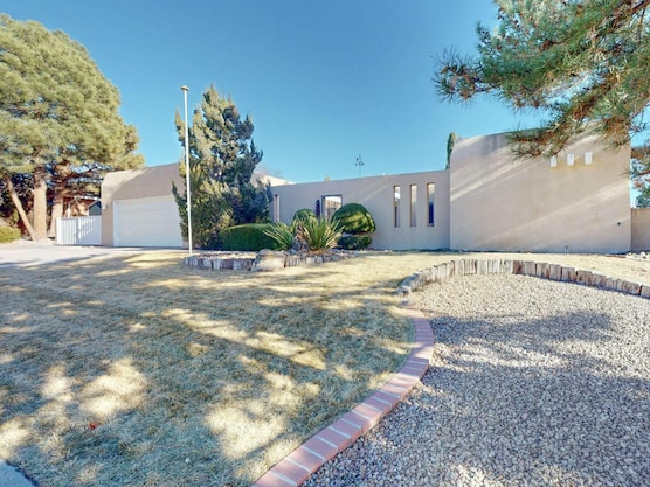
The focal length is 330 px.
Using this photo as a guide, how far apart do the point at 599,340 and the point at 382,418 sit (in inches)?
97.3

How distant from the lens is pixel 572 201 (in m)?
9.36

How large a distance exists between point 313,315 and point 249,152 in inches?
388

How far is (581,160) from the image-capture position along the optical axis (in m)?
9.20

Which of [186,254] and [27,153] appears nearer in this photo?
[186,254]

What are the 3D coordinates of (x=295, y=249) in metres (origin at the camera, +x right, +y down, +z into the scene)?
(-0.69, 0.14, 7.50)

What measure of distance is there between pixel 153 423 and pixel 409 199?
1093cm

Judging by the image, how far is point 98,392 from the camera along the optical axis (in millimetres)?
2296

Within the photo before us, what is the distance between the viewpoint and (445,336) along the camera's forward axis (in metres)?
3.28

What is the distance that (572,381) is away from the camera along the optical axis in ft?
7.98

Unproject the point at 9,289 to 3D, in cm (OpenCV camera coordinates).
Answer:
(-501, 73, 507)

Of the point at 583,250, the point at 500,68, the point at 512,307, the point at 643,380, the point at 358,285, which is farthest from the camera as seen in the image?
the point at 583,250

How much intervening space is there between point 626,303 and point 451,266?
7.18 ft

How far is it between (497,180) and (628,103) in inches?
279

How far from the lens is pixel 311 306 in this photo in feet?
13.0

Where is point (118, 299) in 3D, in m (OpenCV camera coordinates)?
(-2.83, 0.77, 4.41)

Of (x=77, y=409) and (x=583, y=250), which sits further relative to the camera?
(x=583, y=250)

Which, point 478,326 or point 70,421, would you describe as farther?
point 478,326

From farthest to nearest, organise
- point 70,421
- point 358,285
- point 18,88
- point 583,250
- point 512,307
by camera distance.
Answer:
point 18,88, point 583,250, point 358,285, point 512,307, point 70,421

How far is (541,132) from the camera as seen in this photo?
479 cm

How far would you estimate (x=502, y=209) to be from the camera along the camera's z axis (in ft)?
33.3

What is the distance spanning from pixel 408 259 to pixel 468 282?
2.04 metres

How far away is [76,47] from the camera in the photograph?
18.6 metres
